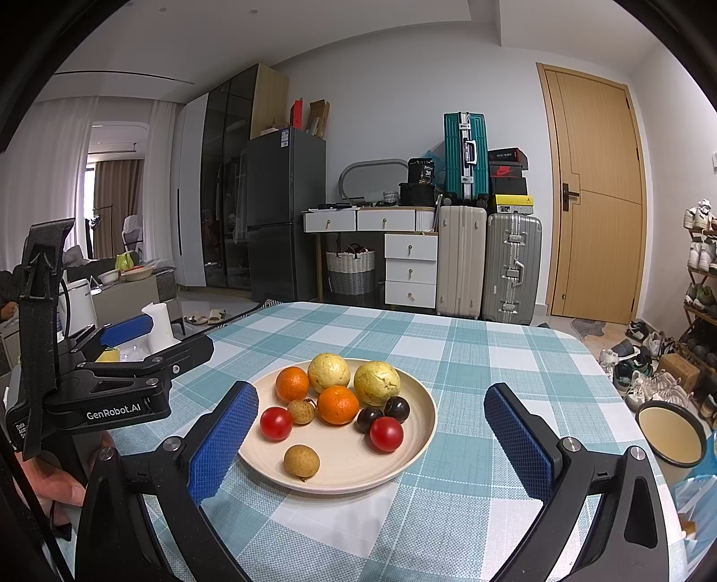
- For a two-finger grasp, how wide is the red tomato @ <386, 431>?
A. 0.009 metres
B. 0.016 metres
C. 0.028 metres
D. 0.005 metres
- C
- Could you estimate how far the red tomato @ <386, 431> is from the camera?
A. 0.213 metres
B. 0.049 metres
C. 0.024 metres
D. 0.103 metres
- A
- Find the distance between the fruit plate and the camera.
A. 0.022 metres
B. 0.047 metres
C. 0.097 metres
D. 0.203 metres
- D
